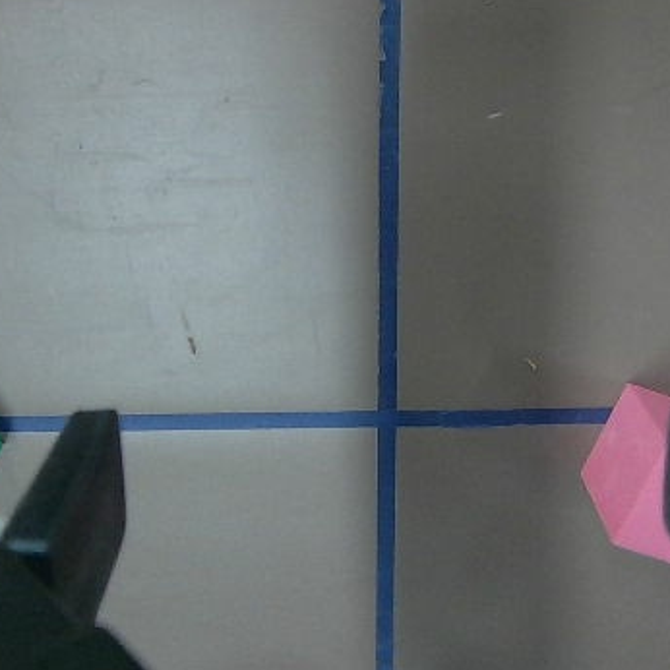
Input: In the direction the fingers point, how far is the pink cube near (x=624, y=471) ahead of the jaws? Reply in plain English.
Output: For the fingertips to be even with the pink cube near (x=624, y=471), the arm must advance 26.4 cm.
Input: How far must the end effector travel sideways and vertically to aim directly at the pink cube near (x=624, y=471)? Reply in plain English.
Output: Getting the TCP in line with the pink cube near (x=624, y=471) takes 12.8 cm right and 14.7 cm down.
